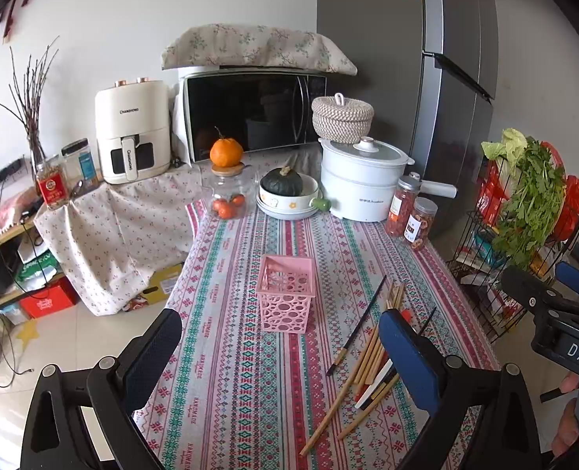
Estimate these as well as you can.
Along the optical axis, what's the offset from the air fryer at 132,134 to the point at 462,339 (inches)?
roughly -7.6 inches
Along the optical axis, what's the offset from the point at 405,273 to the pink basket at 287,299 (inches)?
roughly -6.4 inches
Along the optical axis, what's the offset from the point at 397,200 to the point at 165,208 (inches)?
roughly 5.2 inches
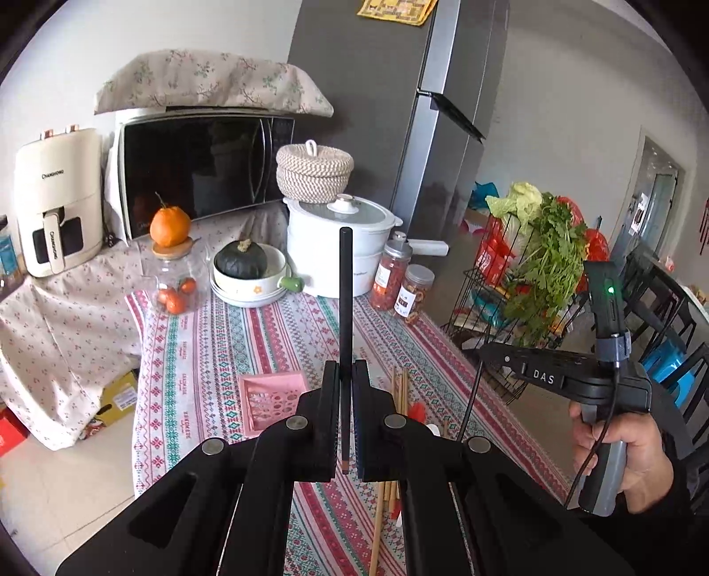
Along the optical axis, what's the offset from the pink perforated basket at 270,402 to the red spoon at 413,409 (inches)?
roughly 2.8 inches
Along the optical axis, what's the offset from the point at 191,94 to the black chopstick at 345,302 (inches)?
roughly -8.1 inches
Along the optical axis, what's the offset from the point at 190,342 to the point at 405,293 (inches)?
roughly 4.7 inches
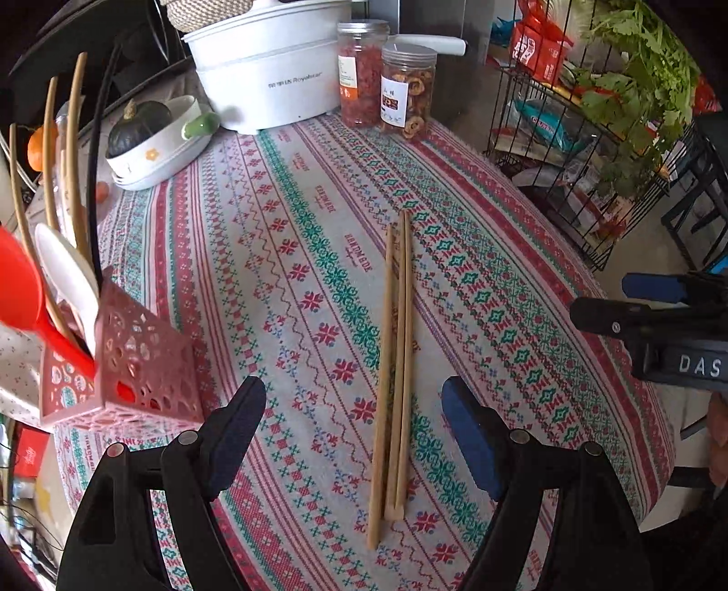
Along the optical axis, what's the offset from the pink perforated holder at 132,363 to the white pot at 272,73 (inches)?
roughly 4.7 inches
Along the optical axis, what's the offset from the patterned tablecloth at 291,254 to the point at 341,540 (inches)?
roughly -3.7 inches
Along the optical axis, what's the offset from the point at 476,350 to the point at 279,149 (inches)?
roughly 4.4 inches
